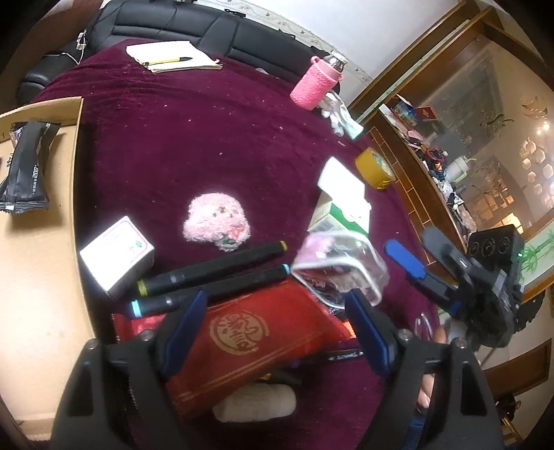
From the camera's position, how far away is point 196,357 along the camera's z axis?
0.101 m

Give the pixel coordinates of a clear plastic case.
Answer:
[339, 270]

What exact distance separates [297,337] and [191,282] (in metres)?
0.089

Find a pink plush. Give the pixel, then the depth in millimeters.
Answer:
[216,222], 176 millimeters

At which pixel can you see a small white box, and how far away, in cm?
(118, 256), 10.8 cm

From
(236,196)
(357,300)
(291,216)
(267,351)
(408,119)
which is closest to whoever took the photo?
(357,300)

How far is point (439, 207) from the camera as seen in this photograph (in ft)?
2.783

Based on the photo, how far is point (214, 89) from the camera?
328 millimetres

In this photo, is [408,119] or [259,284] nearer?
[259,284]

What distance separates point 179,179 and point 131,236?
10.4cm

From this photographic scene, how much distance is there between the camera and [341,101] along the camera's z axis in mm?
503

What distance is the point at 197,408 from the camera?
81mm

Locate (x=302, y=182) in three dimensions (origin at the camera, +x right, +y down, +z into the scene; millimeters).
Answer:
(40, -78, 320)

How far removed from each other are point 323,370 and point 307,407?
0.143ft

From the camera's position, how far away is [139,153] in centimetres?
18.8

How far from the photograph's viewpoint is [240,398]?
0.109 meters

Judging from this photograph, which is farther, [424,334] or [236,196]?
[424,334]

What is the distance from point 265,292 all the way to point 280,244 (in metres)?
0.059

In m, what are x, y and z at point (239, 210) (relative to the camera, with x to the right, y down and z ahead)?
(-0.034, -0.021, 0.193)

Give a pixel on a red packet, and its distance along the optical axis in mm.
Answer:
(256,346), 120 mm

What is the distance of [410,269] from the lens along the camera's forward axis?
0.205m

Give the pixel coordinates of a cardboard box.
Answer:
(38, 242)

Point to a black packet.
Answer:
(28, 166)
